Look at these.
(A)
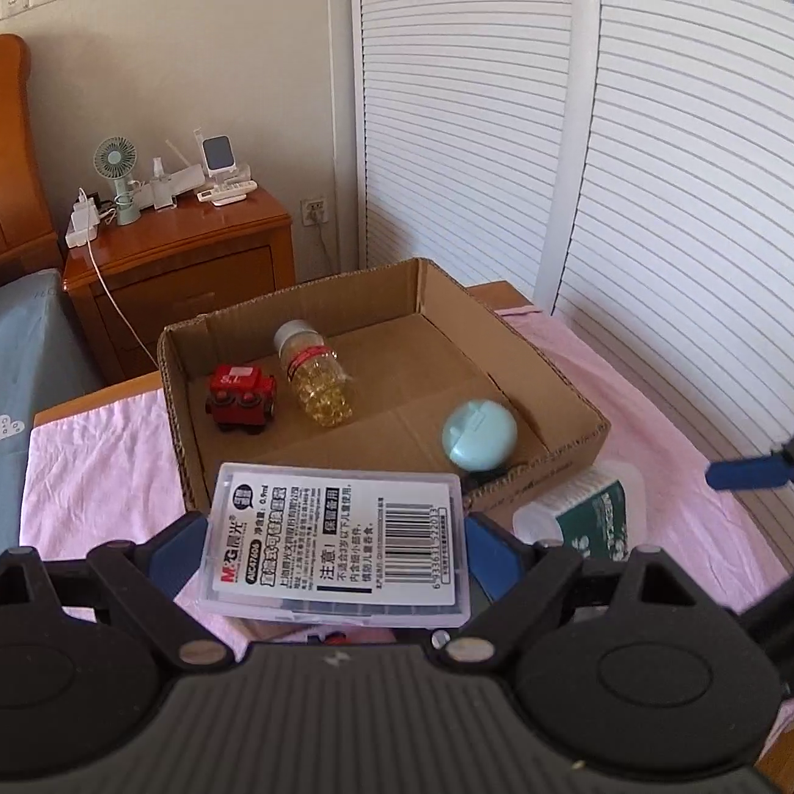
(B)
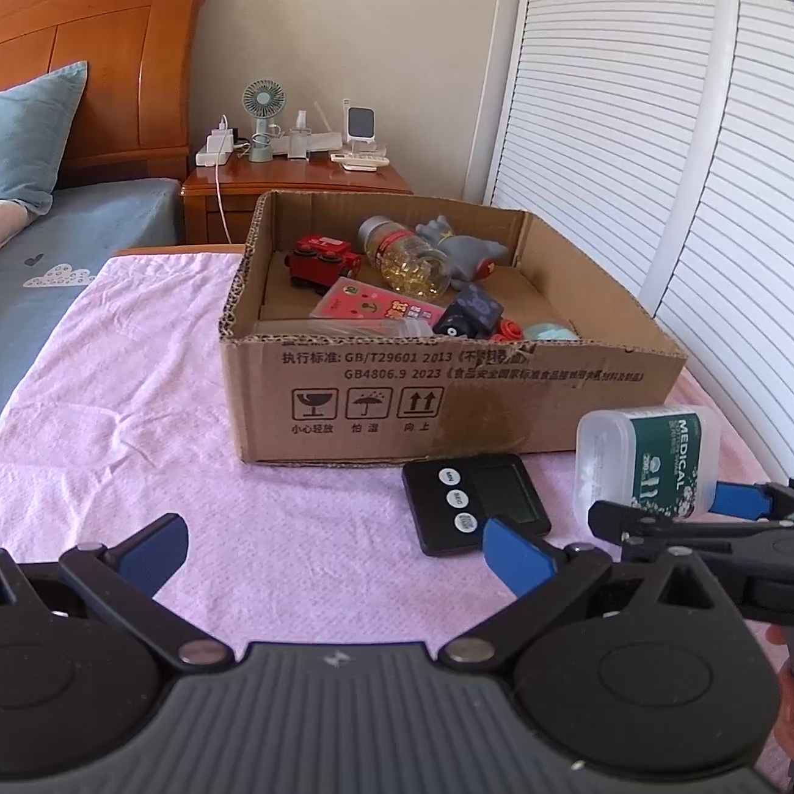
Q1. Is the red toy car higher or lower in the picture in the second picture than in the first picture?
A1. higher

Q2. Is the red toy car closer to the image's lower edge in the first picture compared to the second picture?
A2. yes

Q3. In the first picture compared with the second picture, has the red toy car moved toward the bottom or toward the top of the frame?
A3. toward the bottom

